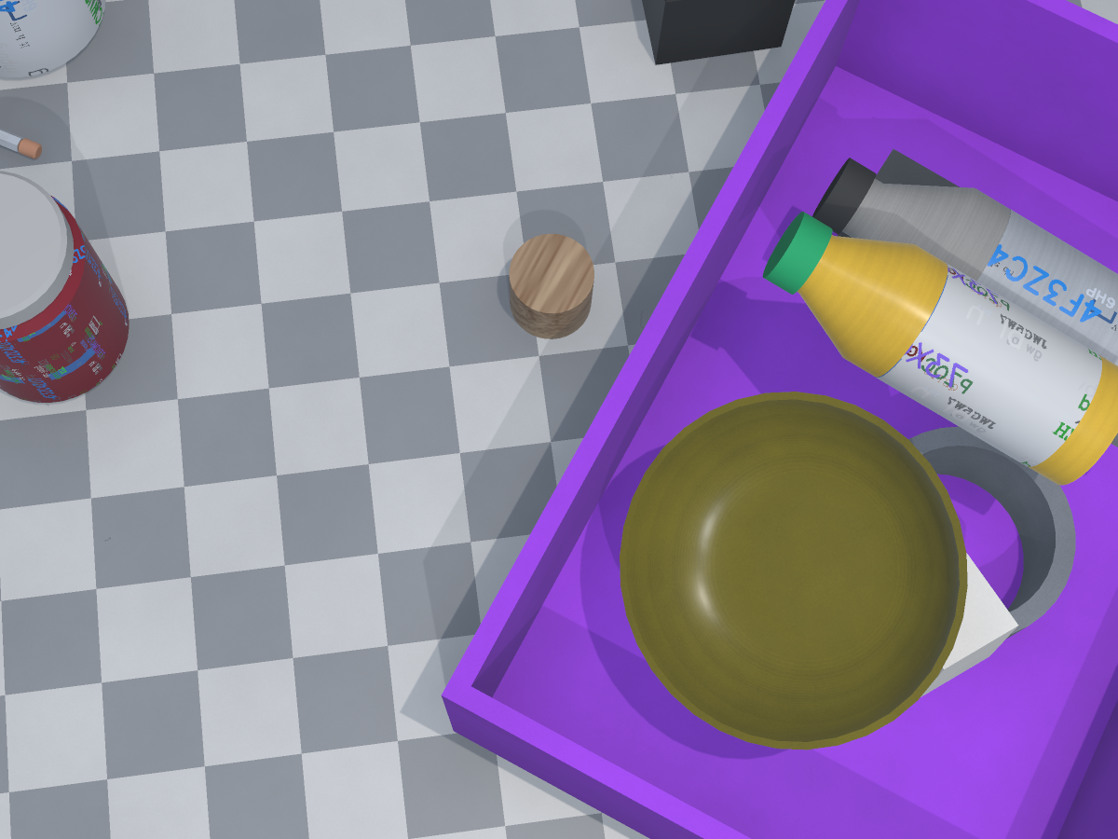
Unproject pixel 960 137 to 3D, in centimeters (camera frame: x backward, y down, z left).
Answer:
(-83.0, -13.7, -19.5)

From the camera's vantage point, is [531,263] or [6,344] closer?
[6,344]

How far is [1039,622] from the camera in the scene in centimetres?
76.3

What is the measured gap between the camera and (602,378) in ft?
2.606

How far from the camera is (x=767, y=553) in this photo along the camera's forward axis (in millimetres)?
685

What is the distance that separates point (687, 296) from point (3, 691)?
34.5 centimetres

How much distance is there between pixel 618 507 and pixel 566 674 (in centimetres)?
7.9

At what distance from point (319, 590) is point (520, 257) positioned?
0.175 metres

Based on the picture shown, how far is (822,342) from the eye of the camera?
2.620 ft

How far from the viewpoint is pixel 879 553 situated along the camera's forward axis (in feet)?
2.189

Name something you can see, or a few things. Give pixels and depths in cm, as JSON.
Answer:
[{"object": "bottle", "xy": [954, 347], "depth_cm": 64.8}, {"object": "bowl", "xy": [793, 570], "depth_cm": 68.1}]

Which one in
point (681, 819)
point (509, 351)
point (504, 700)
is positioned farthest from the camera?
point (509, 351)

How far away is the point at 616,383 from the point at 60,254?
0.231 m

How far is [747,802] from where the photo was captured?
73.8 centimetres

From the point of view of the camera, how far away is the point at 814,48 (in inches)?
28.01

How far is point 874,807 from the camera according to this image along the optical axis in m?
0.738

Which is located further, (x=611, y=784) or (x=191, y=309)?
(x=191, y=309)

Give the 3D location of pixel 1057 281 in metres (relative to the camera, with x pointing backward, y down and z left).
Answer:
(-0.694, -0.056, -0.203)
